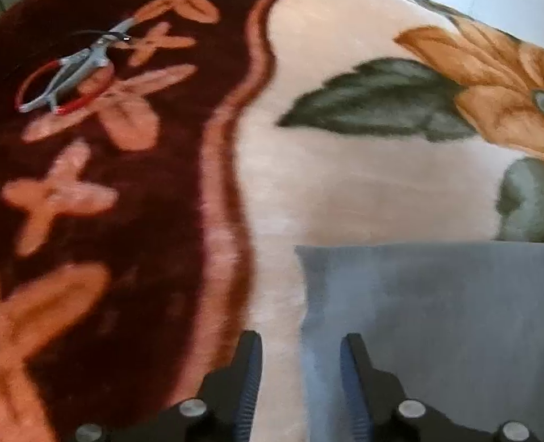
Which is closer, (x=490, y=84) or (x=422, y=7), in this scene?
(x=490, y=84)

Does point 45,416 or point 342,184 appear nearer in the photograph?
point 45,416

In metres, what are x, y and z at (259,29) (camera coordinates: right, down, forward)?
(-0.020, -0.240, 0.387)

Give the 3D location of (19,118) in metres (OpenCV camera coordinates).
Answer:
(-0.243, -0.104, 0.259)

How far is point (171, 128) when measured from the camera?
0.267m

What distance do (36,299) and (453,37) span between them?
1.949 ft

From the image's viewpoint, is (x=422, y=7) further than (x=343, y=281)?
Yes

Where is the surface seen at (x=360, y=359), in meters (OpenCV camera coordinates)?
(0.027, 0.043, 0.100)

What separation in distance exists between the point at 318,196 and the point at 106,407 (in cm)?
18.1

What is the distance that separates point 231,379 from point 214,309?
0.287 feet

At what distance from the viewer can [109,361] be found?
0.508ft

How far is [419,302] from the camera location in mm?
180

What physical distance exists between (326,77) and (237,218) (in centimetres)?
20.8

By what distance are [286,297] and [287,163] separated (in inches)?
4.10

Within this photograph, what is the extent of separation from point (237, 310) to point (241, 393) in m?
0.092

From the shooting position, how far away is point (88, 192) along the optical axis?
0.224m

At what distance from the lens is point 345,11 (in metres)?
0.424

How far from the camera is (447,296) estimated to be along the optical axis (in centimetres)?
18.2

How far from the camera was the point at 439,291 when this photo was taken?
0.184 meters

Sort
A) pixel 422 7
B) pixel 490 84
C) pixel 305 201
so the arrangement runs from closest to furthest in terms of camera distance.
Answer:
pixel 305 201, pixel 490 84, pixel 422 7

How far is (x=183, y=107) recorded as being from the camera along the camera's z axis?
286mm

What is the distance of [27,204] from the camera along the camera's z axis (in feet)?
0.693

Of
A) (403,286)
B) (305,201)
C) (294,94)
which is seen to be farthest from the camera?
(294,94)
